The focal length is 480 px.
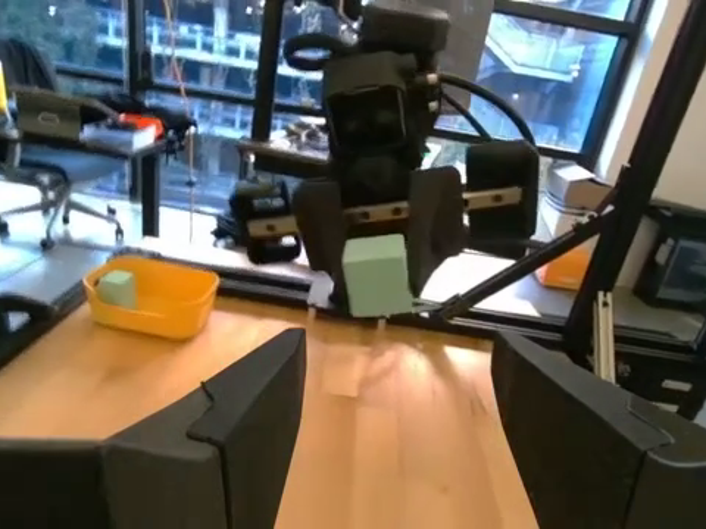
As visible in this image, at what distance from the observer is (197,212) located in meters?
3.326

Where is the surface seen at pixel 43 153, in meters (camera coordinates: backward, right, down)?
(-2.644, -1.723, -0.618)

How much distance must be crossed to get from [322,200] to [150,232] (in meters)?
2.186

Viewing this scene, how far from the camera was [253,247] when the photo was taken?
32.4 cm

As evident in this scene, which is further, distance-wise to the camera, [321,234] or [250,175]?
[250,175]

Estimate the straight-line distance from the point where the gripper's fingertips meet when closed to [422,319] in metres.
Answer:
0.623

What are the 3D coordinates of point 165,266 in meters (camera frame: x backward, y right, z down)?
(-0.663, -0.261, 0.003)

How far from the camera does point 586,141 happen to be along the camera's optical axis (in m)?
3.236

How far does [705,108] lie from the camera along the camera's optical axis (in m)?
2.565

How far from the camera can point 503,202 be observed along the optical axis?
0.305 metres

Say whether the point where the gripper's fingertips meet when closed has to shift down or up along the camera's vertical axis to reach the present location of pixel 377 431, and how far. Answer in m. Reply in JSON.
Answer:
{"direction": "down", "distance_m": 0.159}

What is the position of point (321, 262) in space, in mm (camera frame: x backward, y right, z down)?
(-307, -20, -1)

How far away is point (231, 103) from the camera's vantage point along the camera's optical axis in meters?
3.283

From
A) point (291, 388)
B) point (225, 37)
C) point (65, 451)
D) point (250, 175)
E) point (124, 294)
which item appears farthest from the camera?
point (225, 37)

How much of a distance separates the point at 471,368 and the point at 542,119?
9.927 feet

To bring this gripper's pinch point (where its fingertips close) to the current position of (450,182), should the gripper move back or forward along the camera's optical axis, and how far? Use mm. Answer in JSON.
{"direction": "forward", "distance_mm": 184}

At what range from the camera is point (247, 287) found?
2.399 feet

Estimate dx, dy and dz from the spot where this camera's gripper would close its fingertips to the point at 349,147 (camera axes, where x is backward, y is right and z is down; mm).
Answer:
(-197, -13, -95)

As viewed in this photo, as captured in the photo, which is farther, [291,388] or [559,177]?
[559,177]

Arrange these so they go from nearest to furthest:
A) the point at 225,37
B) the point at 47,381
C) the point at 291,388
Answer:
1. the point at 291,388
2. the point at 47,381
3. the point at 225,37

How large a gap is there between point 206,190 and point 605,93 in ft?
9.202

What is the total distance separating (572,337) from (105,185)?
3360 millimetres

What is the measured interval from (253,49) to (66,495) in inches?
138.38

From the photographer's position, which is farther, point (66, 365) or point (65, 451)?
point (66, 365)

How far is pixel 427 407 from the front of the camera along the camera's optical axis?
557 mm

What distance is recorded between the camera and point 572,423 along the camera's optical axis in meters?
0.071

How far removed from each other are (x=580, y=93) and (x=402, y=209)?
11.138 feet
